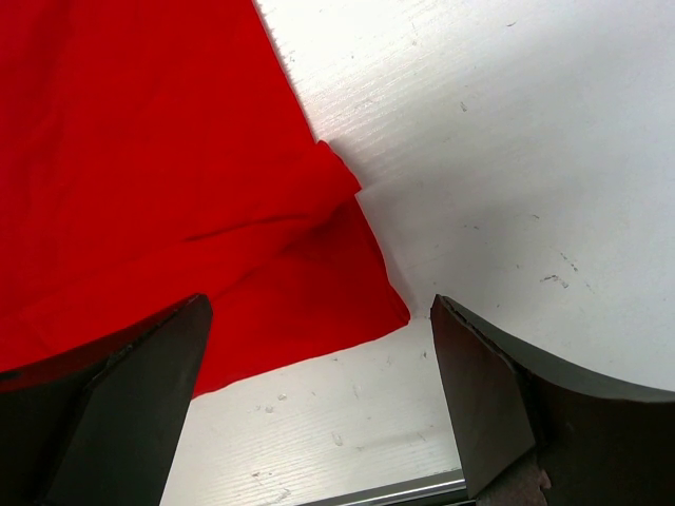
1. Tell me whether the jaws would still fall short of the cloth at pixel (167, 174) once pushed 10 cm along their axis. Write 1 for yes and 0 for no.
0
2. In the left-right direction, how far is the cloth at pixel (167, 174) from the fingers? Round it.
Maybe 3 in to the left.
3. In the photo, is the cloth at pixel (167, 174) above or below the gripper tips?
The cloth at pixel (167, 174) appears above the gripper tips in the photo.
